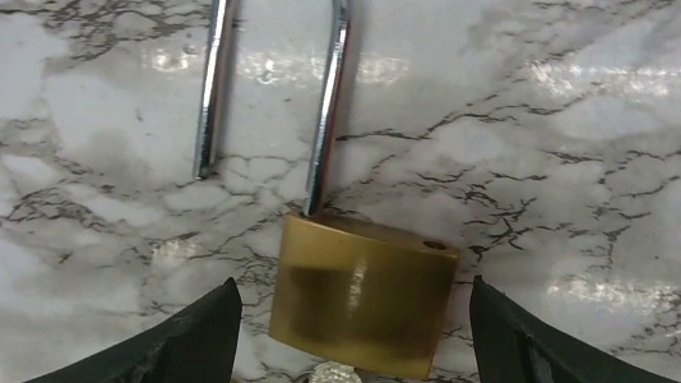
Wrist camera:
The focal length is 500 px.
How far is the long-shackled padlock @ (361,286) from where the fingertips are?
0.007m.
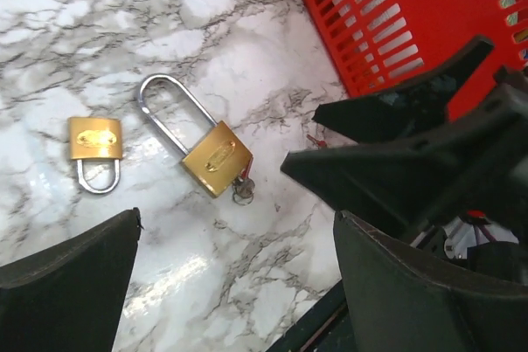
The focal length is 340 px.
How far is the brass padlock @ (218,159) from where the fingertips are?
0.158m.
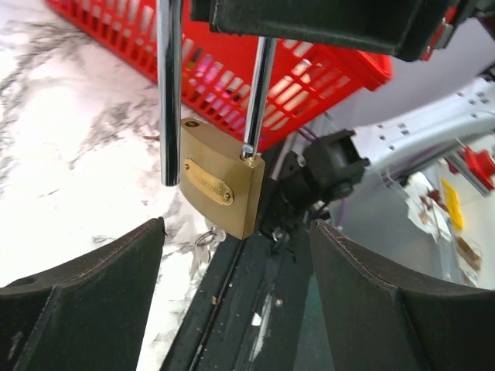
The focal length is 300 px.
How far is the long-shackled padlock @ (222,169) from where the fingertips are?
0.029m.
